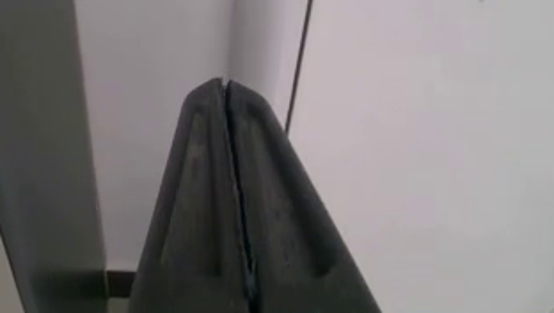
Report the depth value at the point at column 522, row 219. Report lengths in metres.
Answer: Somewhere near 0.383 m.
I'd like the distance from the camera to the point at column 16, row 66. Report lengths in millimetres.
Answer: About 341 mm.
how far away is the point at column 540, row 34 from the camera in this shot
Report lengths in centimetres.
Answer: Close to 27.9 cm.
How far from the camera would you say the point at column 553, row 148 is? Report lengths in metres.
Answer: Its depth is about 0.336 m.
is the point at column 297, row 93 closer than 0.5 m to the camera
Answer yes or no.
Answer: Yes.
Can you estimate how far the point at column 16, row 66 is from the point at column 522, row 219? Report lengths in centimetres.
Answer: Just about 32.5 cm.
